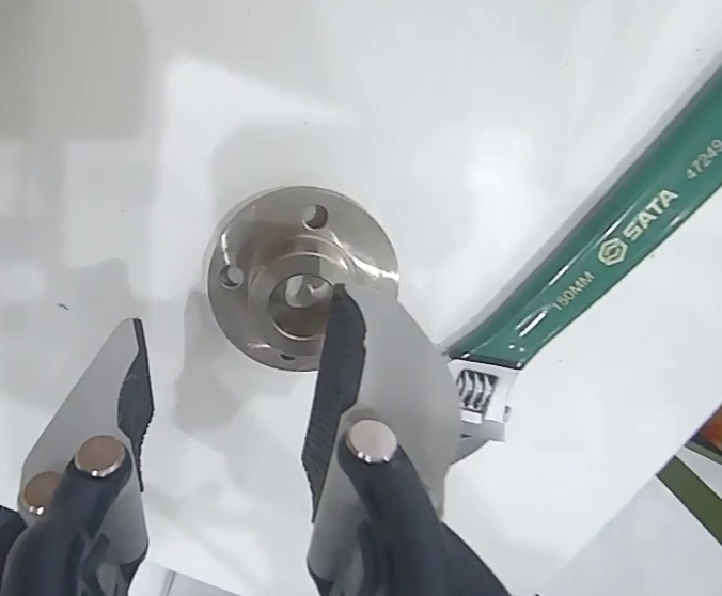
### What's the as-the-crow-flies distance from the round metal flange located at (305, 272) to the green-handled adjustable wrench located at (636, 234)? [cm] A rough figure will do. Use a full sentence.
The segment joining the round metal flange located at (305, 272) and the green-handled adjustable wrench located at (636, 234) has a length of 9 cm.

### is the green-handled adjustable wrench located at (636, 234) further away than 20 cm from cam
no

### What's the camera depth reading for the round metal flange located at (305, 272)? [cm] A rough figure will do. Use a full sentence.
The z-distance from the camera to the round metal flange located at (305, 272) is 15 cm.

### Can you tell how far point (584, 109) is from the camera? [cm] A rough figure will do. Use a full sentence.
The camera is separated from point (584, 109) by 15 cm.

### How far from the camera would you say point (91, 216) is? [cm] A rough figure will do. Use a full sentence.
By my estimate, point (91, 216) is 14 cm from the camera.

